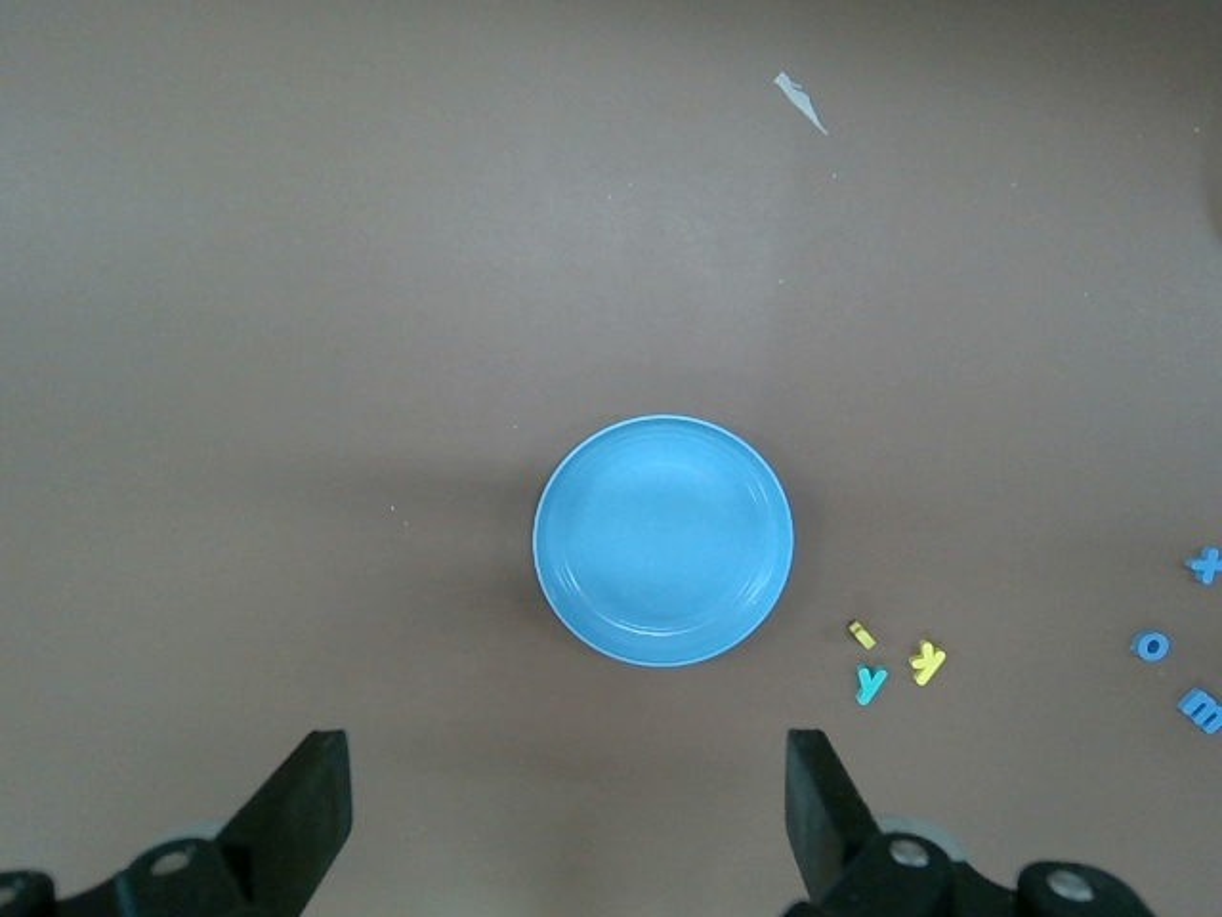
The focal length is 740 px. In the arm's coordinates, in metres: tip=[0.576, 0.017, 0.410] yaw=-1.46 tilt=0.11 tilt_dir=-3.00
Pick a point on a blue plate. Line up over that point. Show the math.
Blue plate: at (663, 524)
Going straight down, the gripper lands at: (601, 445)
Gap right in the image ≈ 0.047 m
Gap up in the image ≈ -0.065 m
Image right, in the arm's axes = (cos(yaw), sin(yaw)) = (cos(-1.46), sin(-1.46)) = (0.111, -0.994)
Image up, in the arm's axes = (-sin(yaw), cos(yaw)) = (0.994, 0.111)
Move = gap right × image right + gap up × image up = 0.047 × (0.111, -0.994) + (-0.065) × (0.994, 0.111) = (-0.059, -0.054) m
Goal = tip + move = (0.576, 0.017) + (-0.059, -0.054) = (0.517, -0.037) m
Distance to move = √((-0.059)² + (-0.054)²) = 0.080 m
Lined up already (within 0.02 m)? 0.080 ≥ 0.02, so no
